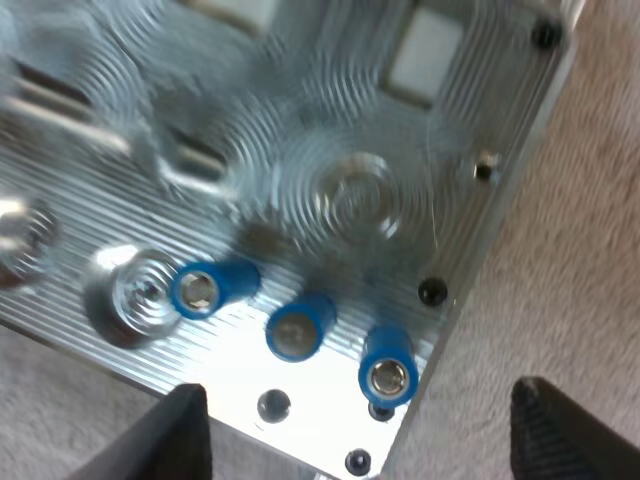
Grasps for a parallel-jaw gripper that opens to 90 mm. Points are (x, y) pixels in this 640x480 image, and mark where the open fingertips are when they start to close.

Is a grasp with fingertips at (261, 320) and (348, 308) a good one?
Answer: Yes

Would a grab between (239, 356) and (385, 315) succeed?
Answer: No

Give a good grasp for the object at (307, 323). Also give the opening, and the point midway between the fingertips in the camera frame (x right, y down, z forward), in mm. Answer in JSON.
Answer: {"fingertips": [[298, 380], [310, 251]], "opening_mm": 46, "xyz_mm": [-8, 23, 213]}

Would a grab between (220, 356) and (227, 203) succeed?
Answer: Yes

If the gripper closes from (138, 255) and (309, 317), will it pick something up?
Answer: No

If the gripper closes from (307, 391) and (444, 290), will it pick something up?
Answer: No

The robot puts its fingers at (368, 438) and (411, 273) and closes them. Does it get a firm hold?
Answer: Yes

